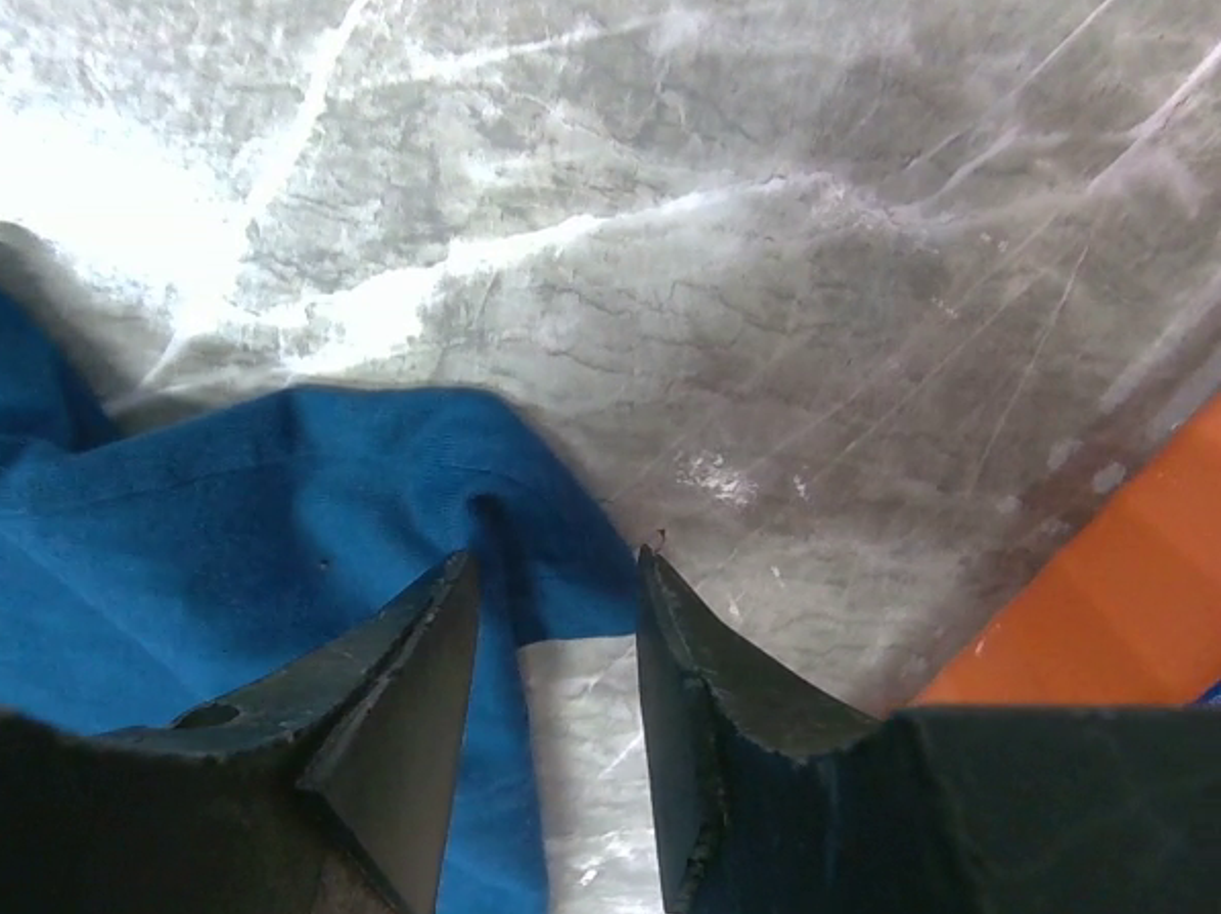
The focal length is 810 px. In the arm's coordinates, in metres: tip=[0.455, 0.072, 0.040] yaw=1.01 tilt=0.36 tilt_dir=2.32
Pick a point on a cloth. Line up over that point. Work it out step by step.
Cloth: at (219, 536)
Going straight down, the gripper lands at: (551, 539)
Error right in the image ≈ -0.058 m
Error up in the image ≈ 0.011 m
Image right, in the arm's axes = (cos(yaw), sin(yaw)) = (cos(1.01), sin(1.01)) = (0.532, 0.847)
Image up, in the arm's axes = (-sin(yaw), cos(yaw)) = (-0.847, 0.532)
Move = error right · image right + error up · image up = -0.058 · (0.532, 0.847) + 0.011 · (-0.847, 0.532) = (-0.040, -0.043) m
Goal = tip + move = (0.455, 0.072) + (-0.040, -0.043) = (0.415, 0.029) m
Length of the move = √((-0.040)² + (-0.043)²) = 0.059 m
Lined up before moving (within 0.02 m)? 0.059 ≥ 0.02, so no
